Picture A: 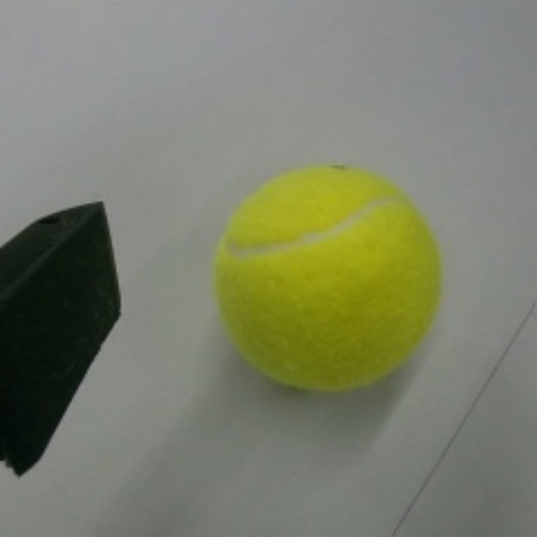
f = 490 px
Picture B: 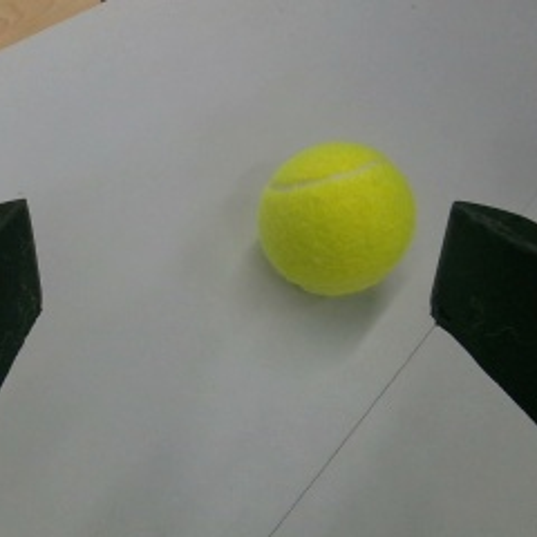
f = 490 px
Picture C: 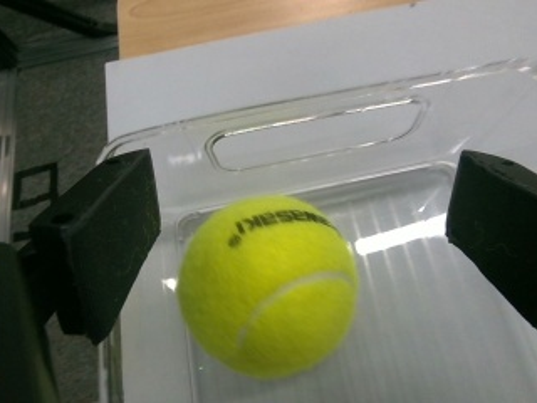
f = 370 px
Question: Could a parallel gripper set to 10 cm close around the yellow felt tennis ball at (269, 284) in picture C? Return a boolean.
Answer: true

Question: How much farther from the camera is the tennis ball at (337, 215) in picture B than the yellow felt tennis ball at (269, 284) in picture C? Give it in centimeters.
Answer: 7.1 cm

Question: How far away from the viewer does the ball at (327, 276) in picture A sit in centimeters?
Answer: 11.8 cm

